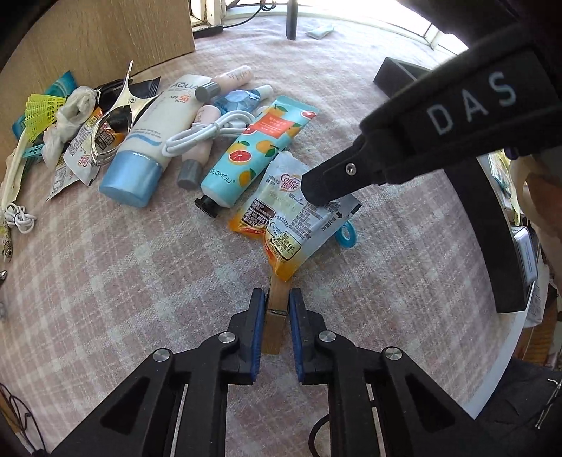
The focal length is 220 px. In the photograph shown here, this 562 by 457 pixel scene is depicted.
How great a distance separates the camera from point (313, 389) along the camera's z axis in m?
0.116

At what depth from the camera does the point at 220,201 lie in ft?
0.407

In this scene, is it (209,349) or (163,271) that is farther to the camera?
(163,271)

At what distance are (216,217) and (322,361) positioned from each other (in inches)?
4.22

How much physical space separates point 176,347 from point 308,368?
90 mm

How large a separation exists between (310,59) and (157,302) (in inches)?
12.44

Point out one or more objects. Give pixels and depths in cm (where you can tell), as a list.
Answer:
- wooden clothespin (274, 330): 11.7 cm
- coiled white cable (207, 132)
- wooden box (87, 35)
- metal clamp (134, 103): 12.9 cm
- white sunscreen tube (154, 134): 12.0 cm
- grapefruit-print tube (260, 148): 12.9 cm

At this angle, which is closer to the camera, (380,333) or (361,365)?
(361,365)

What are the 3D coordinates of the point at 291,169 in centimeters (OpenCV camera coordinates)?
(0.8, -4.1, 12.4)

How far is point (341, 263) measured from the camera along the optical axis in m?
0.141

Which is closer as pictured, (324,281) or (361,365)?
(361,365)

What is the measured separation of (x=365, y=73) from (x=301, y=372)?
0.344 metres

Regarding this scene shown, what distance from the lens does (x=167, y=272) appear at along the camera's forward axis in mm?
125

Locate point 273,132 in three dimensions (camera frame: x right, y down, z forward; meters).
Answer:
(-0.003, -0.072, 0.135)

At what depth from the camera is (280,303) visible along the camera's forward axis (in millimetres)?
121

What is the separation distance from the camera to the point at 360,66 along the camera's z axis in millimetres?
227

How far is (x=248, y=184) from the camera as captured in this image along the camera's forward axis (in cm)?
13.1

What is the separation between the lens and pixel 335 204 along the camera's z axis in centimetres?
10.7
